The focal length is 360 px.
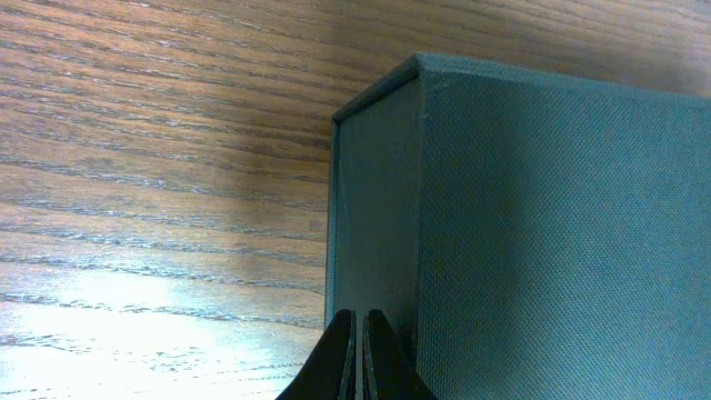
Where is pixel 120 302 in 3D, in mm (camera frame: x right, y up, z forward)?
(-88, -38, 131)

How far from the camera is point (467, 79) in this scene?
0.257 ft

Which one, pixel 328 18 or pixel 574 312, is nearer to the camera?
pixel 574 312

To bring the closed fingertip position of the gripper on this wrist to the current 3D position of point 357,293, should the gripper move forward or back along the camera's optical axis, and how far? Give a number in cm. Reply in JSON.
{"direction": "forward", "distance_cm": 2.0}

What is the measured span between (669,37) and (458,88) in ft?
0.73

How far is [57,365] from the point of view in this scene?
0.415 feet

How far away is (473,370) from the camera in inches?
3.27

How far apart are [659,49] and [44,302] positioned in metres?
0.32

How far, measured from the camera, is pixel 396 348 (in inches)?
2.79

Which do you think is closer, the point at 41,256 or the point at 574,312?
the point at 574,312

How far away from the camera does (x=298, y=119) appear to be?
0.15 meters

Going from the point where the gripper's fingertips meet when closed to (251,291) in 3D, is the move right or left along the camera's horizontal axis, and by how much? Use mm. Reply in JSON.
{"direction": "left", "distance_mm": 42}

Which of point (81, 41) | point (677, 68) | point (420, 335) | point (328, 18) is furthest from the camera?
point (677, 68)

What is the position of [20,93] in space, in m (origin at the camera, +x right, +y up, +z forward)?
(-0.112, 0.035, 0.119)

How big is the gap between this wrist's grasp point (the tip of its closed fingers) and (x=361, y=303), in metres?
0.01

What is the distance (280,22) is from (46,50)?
80 millimetres

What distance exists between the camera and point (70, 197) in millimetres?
125

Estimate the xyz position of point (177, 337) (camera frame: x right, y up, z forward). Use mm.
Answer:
(-70, -53, 138)

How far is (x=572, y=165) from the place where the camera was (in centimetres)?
8.8

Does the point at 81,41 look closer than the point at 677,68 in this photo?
Yes

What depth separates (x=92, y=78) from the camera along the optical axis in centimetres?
12.5

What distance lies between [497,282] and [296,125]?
3.91 inches

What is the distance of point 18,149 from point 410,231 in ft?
0.44

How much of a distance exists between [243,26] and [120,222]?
0.09 meters

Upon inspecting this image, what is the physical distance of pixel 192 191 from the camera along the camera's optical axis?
137 mm

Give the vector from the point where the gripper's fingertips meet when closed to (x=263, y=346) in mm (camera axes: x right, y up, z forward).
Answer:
(-38, -27, 54)

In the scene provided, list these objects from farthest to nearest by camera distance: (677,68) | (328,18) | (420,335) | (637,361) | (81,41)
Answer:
(677,68) > (328,18) > (81,41) > (637,361) > (420,335)
